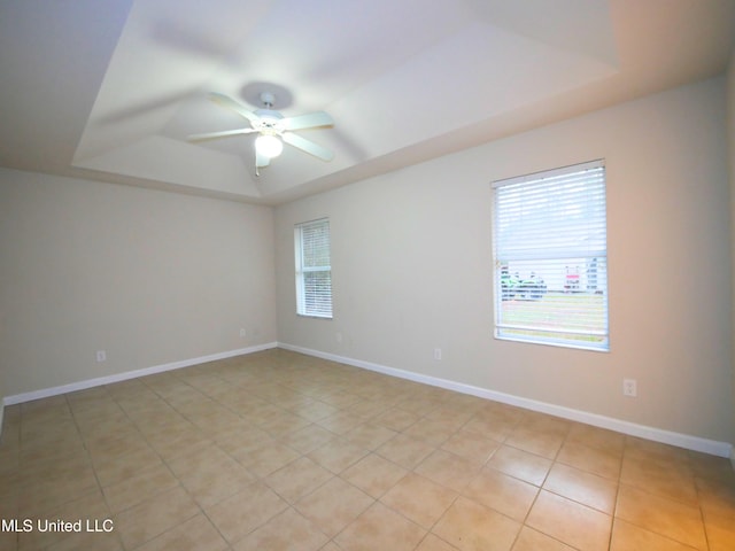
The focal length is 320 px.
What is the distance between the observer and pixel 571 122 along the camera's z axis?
2.44 m

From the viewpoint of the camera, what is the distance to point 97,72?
1804 millimetres

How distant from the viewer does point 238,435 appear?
96.4 inches

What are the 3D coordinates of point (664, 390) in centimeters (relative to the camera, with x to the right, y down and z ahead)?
(200, 78, 215)

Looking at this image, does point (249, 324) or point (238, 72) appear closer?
point (238, 72)

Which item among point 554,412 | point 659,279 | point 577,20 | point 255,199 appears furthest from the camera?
point 255,199

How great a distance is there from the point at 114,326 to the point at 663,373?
17.3 ft

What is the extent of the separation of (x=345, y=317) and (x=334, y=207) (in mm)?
1494

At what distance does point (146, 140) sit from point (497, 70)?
3.49m

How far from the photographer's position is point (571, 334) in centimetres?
252

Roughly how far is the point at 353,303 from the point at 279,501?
2.58 meters

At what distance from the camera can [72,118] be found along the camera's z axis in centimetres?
228

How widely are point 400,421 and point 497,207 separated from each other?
205cm

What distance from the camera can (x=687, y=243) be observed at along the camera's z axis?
2.05m

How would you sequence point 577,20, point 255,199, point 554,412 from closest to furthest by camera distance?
point 577,20
point 554,412
point 255,199

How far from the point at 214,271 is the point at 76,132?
94.9 inches

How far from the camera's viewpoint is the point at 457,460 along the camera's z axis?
2.04 metres

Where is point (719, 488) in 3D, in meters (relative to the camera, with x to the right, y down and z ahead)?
(1.88, 1.14, 1.70)

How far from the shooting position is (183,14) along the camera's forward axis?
166 centimetres

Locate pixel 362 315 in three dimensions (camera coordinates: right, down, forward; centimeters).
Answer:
(-7, 50, 403)

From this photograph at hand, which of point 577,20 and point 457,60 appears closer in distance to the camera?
point 577,20

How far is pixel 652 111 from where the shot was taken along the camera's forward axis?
214 centimetres

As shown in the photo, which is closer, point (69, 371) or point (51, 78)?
point (51, 78)
